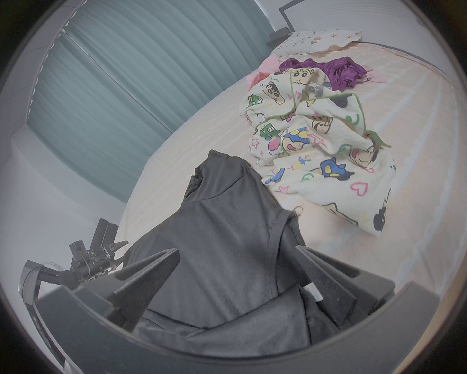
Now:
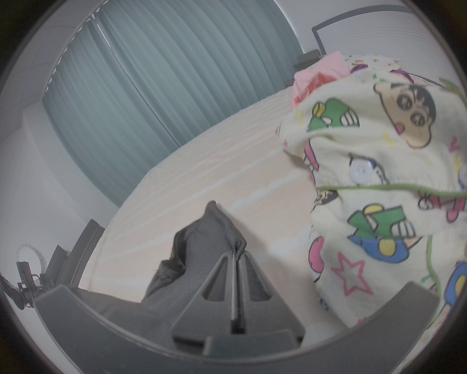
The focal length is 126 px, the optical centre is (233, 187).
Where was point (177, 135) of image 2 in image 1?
[168, 123]
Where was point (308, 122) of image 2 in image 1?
[248, 104]
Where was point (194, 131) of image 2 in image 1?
[182, 117]
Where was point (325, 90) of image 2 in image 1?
[252, 89]
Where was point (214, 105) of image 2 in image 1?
[197, 90]
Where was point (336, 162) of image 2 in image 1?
[254, 117]
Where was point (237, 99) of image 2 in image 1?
[217, 81]
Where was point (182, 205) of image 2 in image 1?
[194, 160]
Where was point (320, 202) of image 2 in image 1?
[254, 134]
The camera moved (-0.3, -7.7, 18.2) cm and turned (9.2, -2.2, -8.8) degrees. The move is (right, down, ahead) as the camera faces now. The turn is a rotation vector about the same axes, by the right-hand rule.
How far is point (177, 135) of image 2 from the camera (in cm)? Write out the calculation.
Same point in image 1: (168, 123)
Lens distortion: too large to triangulate
Depth ≈ 124.1 cm
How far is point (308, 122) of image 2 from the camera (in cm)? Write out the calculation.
Same point in image 1: (248, 104)
Lens distortion: too large to triangulate
Depth ≈ 9.9 cm
